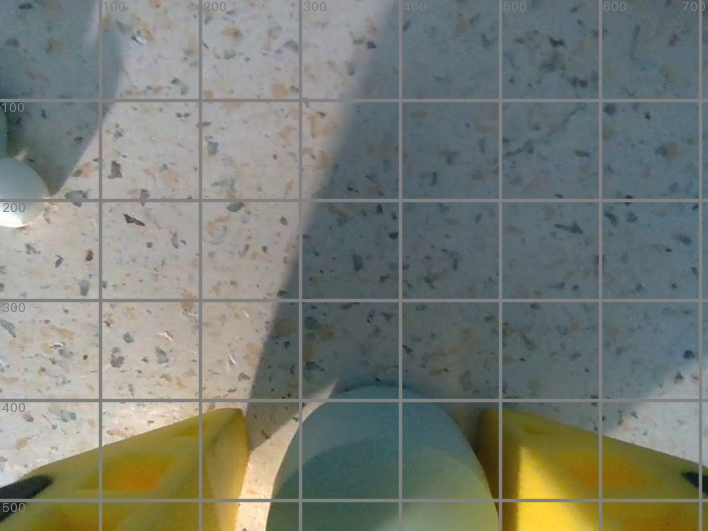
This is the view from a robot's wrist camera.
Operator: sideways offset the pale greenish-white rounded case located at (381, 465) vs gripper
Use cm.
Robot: right by 0.3 centimetres
